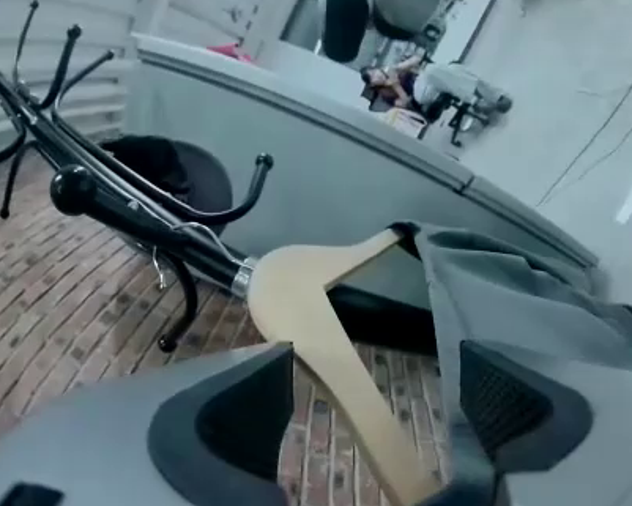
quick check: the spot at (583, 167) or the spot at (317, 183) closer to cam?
the spot at (317, 183)

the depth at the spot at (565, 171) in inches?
26.2 inches

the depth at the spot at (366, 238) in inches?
20.3 inches

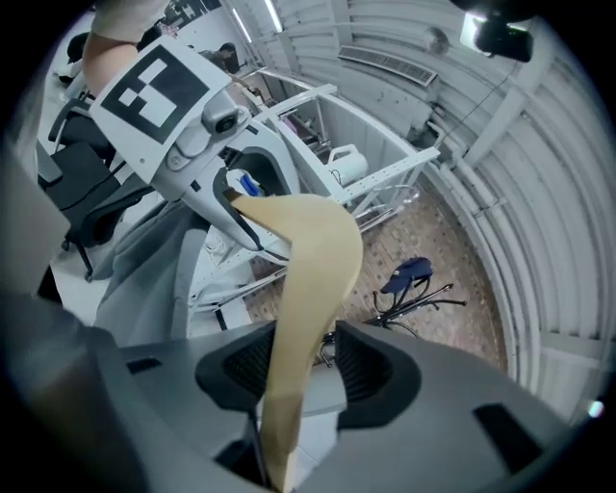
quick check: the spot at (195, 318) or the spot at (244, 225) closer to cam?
the spot at (244, 225)

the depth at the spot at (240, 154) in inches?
4.6 inches

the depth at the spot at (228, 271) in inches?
23.1 inches

